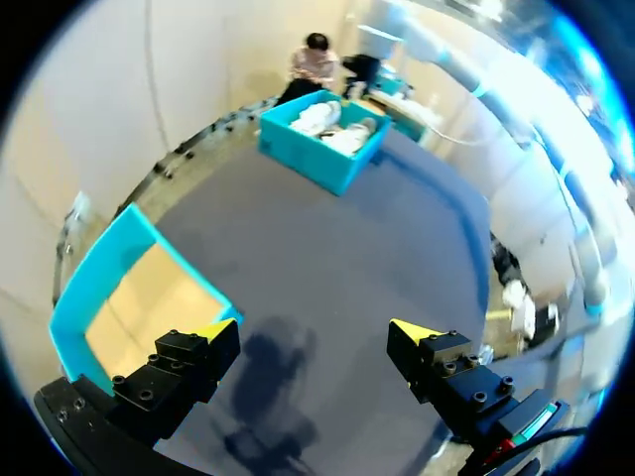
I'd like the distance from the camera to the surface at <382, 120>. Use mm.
653 millimeters
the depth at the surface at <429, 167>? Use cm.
81.4 centimeters
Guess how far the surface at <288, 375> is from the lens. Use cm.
34.9 centimeters
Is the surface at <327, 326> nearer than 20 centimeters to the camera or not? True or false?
false
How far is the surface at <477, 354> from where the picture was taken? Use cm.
43.7 centimeters
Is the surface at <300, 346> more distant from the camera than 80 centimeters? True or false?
false
